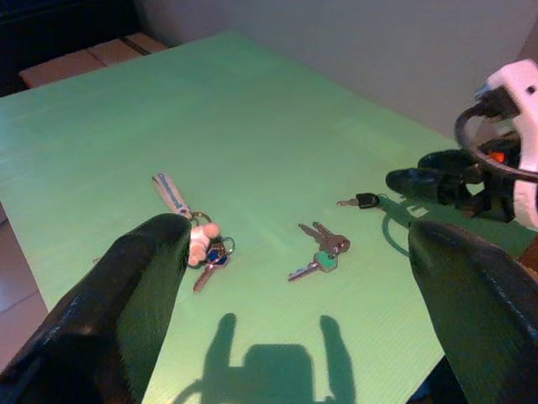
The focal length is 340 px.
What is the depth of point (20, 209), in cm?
35.0
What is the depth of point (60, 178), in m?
0.384
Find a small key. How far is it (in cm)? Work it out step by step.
Location: (366, 199)
Edges: (342, 200), (379, 200)
Size in pixels = 379 − 342 = 37 px
Real size ≈ 3.9 cm
Distance = focal length × real size / size in pixels = 340 × 3.9 / 37 = 35.8 cm
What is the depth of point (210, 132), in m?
0.444
